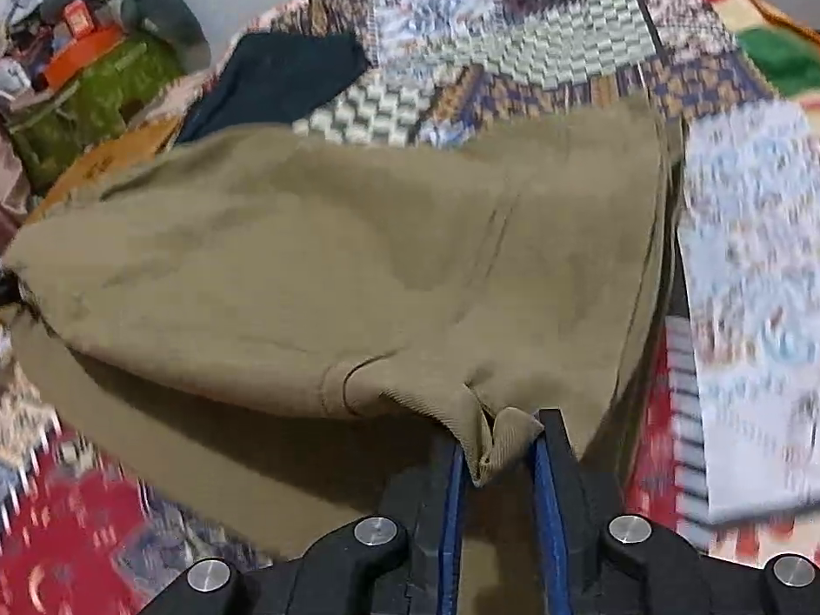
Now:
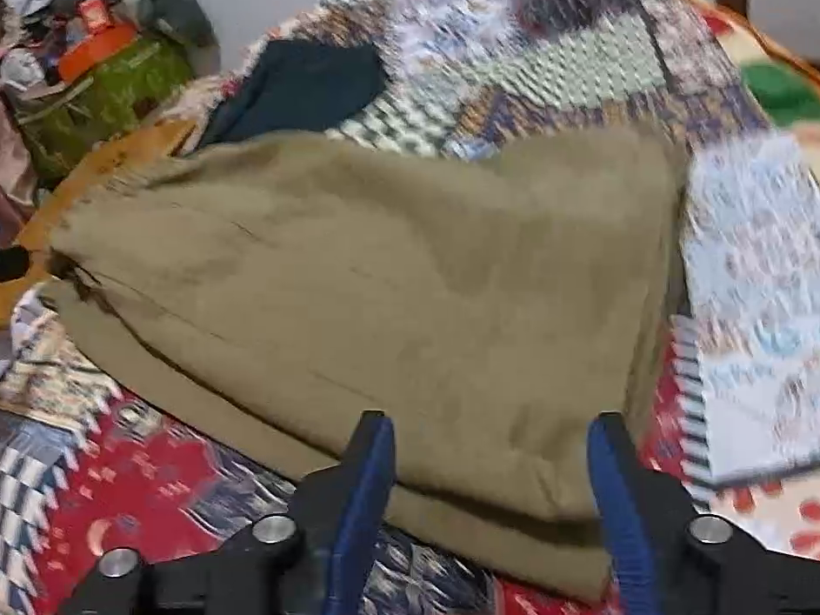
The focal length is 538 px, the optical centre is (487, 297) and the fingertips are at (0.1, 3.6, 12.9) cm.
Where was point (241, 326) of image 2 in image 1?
[185, 344]
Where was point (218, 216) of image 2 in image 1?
[167, 223]
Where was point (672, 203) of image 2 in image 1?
[665, 186]
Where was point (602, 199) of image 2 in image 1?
[585, 182]
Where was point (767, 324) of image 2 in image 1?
[776, 326]
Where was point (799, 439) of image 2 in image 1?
[815, 469]
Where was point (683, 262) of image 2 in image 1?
[679, 254]
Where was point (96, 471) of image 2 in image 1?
[35, 514]
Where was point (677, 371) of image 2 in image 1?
[671, 385]
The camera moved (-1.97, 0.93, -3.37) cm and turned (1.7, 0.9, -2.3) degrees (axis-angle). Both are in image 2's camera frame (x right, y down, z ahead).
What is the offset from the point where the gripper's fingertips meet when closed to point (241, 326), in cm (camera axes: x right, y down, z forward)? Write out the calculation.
Same point in image 1: (185, 344)
Lens distortion: too large to triangulate
Depth: about 22.0 cm
Right of the camera: about -10.8 cm
Down from the camera: about 1.3 cm
From the fingertips = (right, down, depth) - fingertips = (-10.8, 1.3, 22.0) - (0.1, 3.6, 12.9) = (-10.9, -2.3, 9.1) cm
Between the fingers? no
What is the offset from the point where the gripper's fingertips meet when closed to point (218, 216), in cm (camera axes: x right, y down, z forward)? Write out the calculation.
Same point in image 1: (167, 223)
Lens distortion: too large to triangulate
Depth: about 27.1 cm
Right of the camera: about -15.0 cm
Down from the camera: about -4.5 cm
From the fingertips = (right, down, depth) - fingertips = (-15.0, -4.5, 27.1) - (0.1, 3.6, 12.9) = (-15.1, -8.1, 14.2) cm
Between the fingers? no
